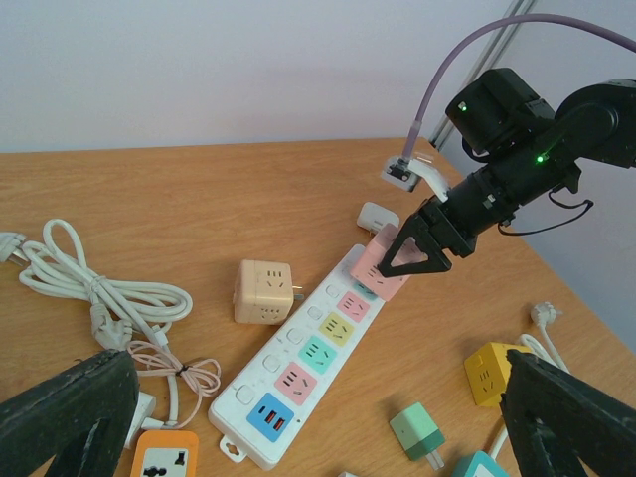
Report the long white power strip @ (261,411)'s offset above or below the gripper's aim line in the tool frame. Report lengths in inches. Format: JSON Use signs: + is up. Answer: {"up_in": -9.1}
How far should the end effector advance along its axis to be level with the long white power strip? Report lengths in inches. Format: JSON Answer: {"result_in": 7.1}
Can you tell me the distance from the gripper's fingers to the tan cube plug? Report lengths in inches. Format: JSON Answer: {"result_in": 12.9}
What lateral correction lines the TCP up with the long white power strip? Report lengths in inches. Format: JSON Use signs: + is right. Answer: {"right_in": -2.1}
